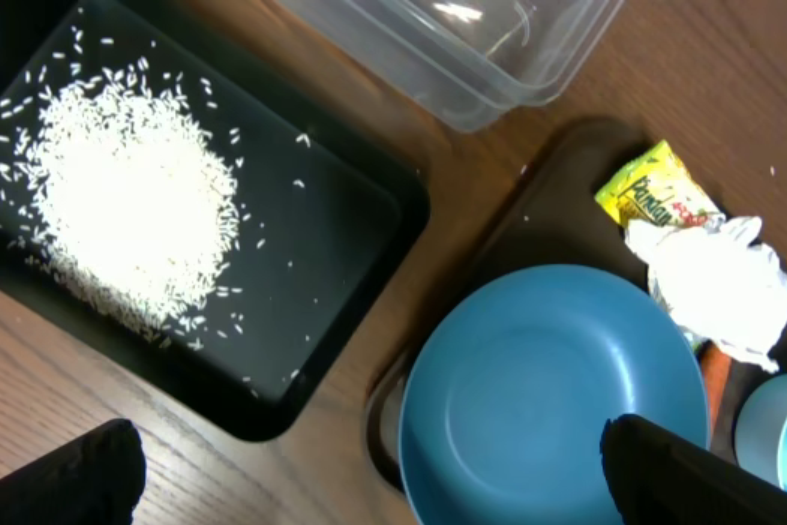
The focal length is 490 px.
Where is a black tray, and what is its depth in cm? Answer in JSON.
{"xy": [338, 227], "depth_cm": 32.5}
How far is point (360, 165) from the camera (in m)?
0.327
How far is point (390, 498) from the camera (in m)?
0.325
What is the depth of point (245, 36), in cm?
32.1
